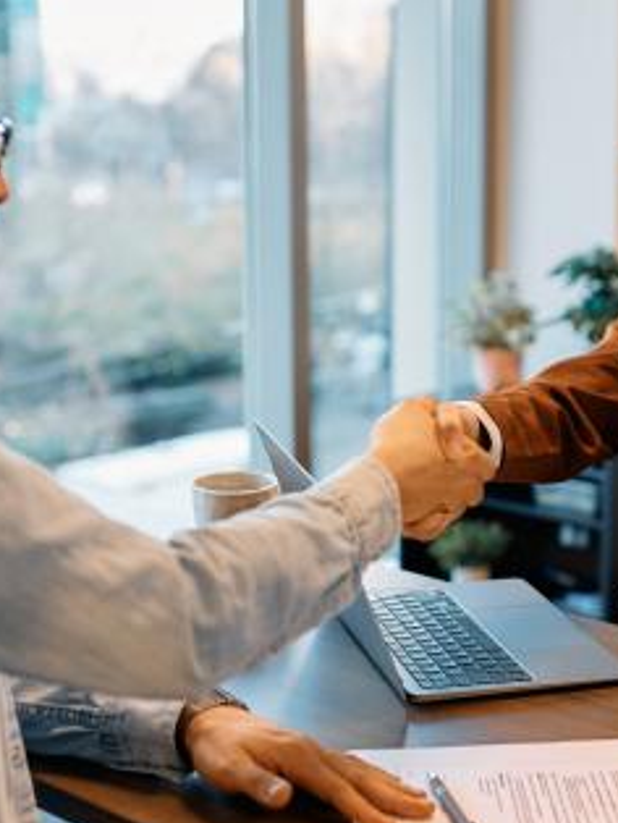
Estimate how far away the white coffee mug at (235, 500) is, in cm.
159.8
